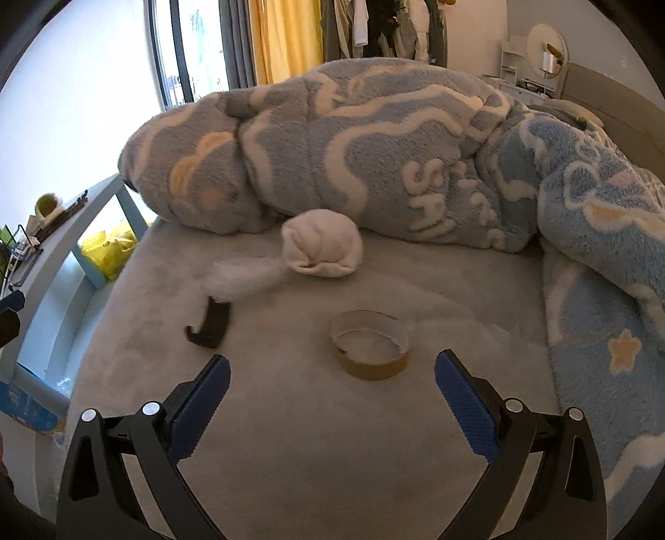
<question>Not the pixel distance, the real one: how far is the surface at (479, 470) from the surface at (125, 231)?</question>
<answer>~138.2 centimetres</answer>
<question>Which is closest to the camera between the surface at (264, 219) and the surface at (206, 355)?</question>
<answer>the surface at (206, 355)</answer>
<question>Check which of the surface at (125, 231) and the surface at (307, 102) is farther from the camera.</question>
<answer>the surface at (125, 231)</answer>
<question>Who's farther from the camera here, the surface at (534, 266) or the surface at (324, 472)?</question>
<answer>the surface at (534, 266)</answer>
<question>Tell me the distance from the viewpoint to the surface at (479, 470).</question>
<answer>~10.0 centimetres</answer>
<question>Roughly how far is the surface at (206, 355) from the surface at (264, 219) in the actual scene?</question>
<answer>~15.9 centimetres</answer>
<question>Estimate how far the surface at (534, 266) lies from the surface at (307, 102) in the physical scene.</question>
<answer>~30.7 centimetres</answer>
